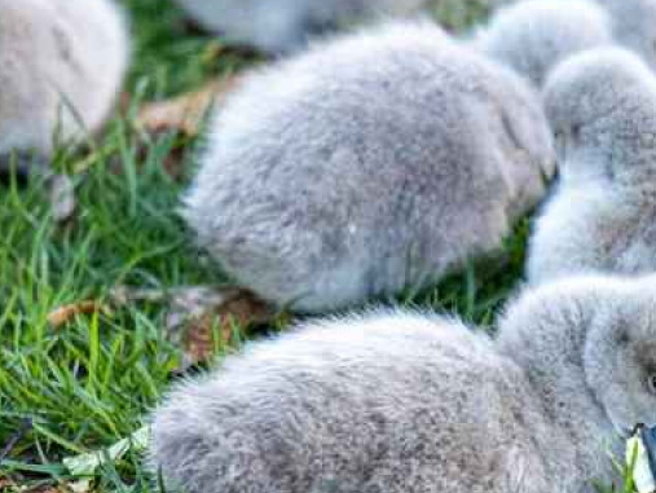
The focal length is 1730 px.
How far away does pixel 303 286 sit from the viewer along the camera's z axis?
4.31 metres

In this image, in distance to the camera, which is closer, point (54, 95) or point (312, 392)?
point (312, 392)

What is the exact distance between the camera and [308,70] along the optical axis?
15.0 feet

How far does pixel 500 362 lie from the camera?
359 cm

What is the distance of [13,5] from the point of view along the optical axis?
4.81 m

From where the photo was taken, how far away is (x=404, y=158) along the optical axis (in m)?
4.29

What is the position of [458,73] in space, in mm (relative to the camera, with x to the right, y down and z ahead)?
(337, -447, 4437)

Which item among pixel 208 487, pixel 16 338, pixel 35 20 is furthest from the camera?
pixel 35 20

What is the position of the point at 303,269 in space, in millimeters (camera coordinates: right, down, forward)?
(-61, 57, 4270)

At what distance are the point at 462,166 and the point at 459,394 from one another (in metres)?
1.03

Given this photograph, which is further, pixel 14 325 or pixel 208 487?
pixel 14 325

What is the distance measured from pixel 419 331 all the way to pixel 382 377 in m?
0.21

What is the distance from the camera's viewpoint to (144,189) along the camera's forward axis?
480 cm

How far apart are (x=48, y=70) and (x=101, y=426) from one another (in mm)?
1334

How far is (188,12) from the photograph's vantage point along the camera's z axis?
225 inches

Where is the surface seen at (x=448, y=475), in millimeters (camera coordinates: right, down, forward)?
(231, 440, 3339)

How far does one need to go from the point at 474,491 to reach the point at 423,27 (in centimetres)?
177

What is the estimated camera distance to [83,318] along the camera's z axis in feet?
13.8

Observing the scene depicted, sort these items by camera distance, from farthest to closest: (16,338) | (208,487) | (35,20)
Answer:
1. (35,20)
2. (16,338)
3. (208,487)

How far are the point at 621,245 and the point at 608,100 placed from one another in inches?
14.4

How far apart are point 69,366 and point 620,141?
1.43 m

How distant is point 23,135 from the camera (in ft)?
15.7
